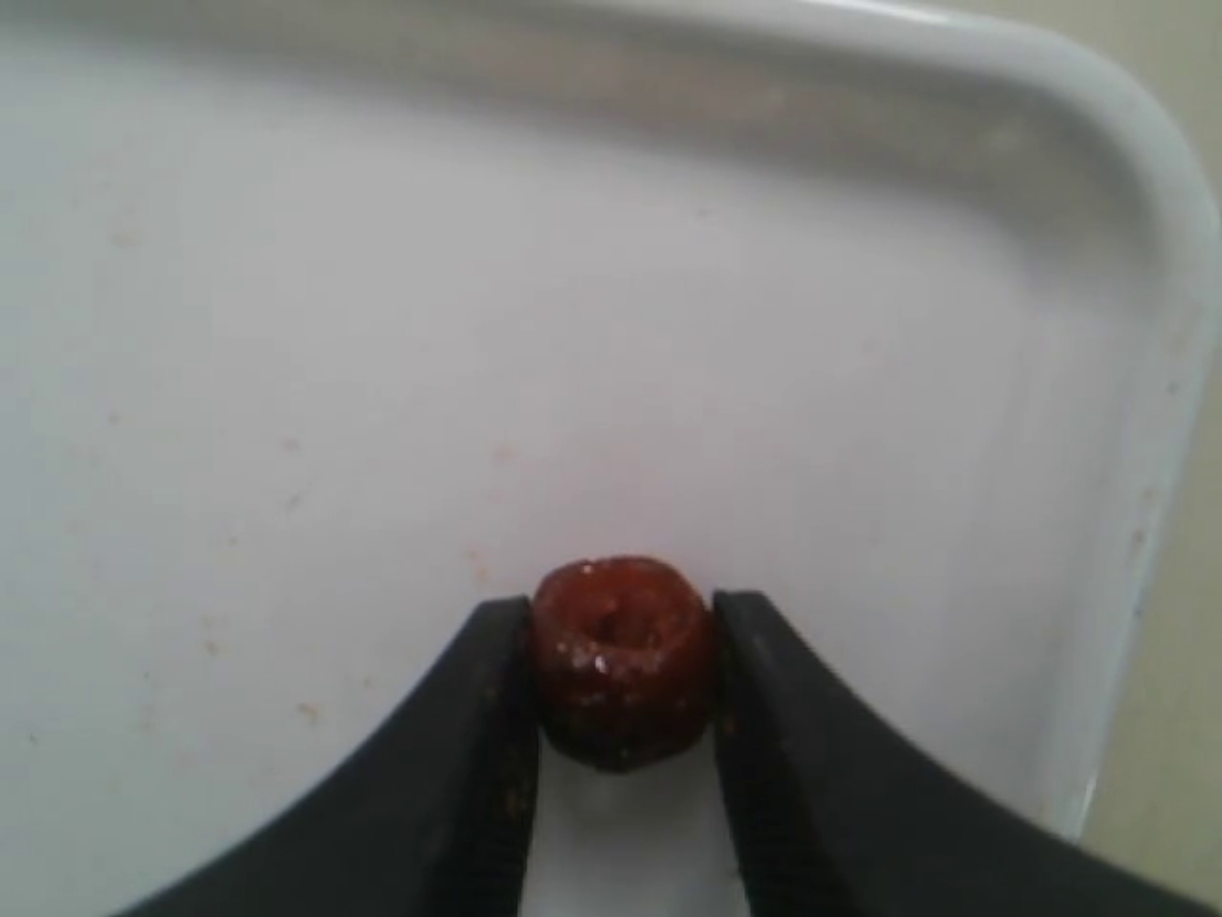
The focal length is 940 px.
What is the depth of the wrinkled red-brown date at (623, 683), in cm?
10.5
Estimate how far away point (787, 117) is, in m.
0.11
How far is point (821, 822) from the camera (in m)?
0.07
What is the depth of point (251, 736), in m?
0.13
